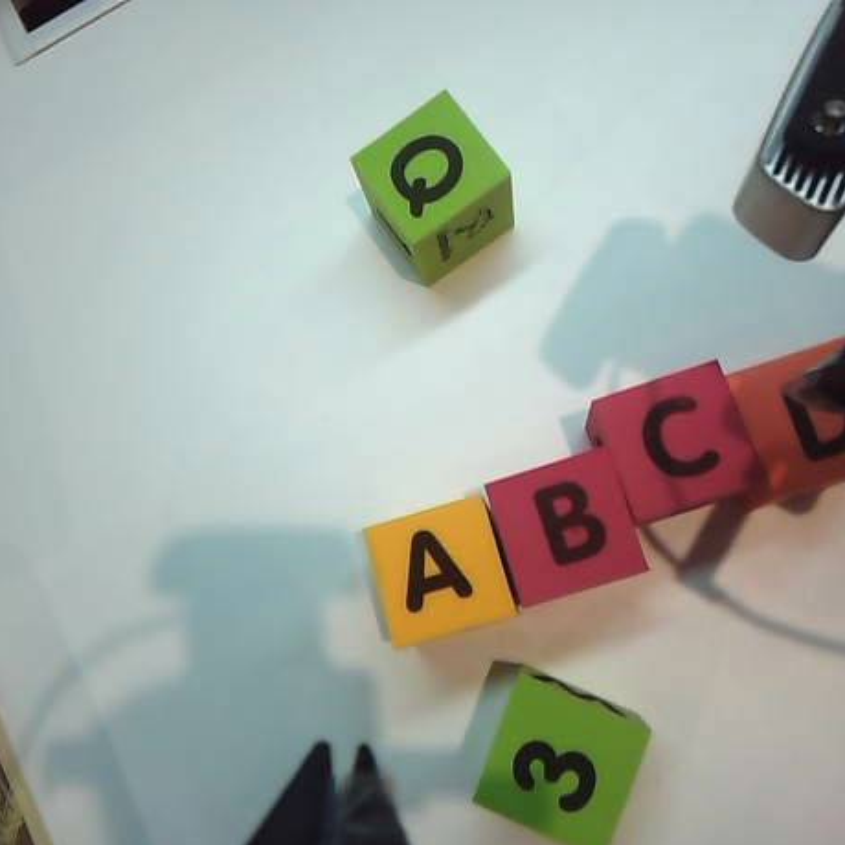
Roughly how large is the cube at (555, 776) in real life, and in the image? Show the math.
Real size: about 5.2 cm
Edges: (534, 828), (591, 695)
Size in pixels = sqrt((591 - 534)^2 + (828 - 695)^2) = 145 px
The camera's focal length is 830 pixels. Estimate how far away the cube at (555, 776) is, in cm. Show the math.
Depth = focal length * real size / size in pixels = 830 * 5.2 / 145 = 29.8 cm
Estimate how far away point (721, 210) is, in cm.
38.8
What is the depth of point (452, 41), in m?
0.423
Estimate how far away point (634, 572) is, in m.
0.317
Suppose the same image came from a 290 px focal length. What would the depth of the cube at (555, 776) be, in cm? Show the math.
Depth = focal length * real size / size in pixels = 290 * 5.2 / 145 = 10.4 cm
